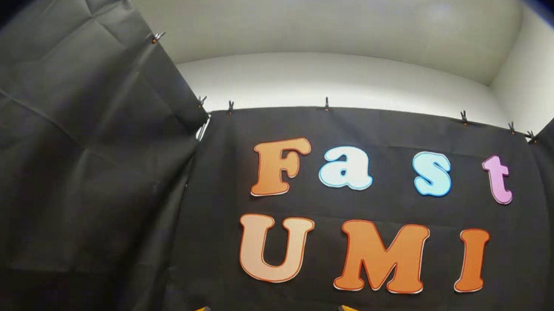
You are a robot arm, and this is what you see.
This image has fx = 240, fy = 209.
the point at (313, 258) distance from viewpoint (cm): 73.7
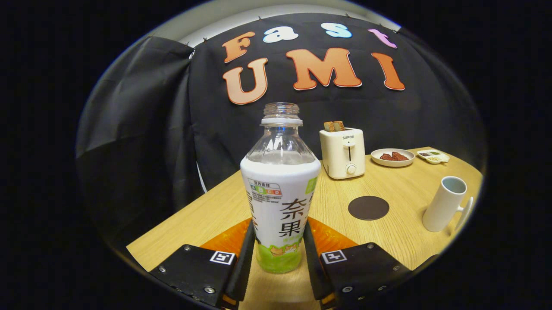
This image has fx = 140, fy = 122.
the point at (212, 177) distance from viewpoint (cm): 82.9
